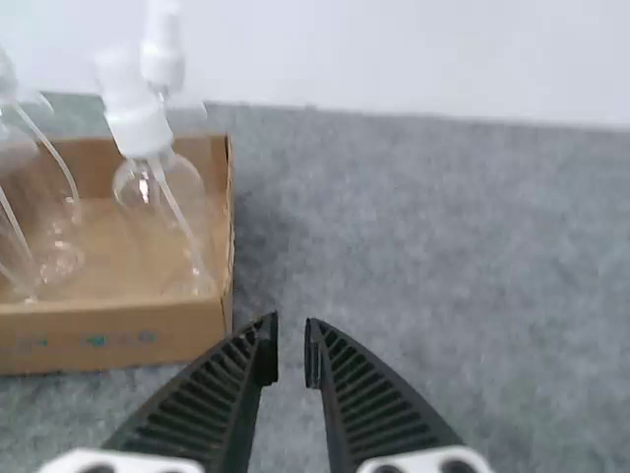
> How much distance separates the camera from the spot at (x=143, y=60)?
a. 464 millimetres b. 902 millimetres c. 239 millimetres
c
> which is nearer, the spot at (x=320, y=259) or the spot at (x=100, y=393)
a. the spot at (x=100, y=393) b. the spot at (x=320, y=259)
a
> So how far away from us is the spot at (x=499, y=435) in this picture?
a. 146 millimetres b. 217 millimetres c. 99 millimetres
b
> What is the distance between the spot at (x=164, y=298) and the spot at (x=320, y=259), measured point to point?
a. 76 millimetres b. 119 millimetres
b
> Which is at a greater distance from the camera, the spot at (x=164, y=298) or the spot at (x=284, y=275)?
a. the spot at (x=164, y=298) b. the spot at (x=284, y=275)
b
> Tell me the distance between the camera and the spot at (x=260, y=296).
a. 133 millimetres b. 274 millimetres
b
